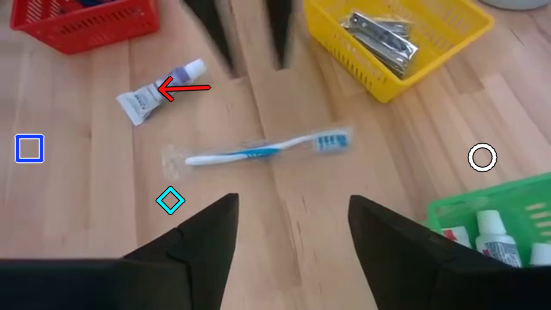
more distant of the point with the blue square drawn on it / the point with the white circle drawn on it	the point with the blue square drawn on it
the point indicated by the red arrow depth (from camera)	29 centimeters
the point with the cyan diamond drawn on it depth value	27 centimeters
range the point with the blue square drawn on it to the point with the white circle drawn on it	46 centimeters
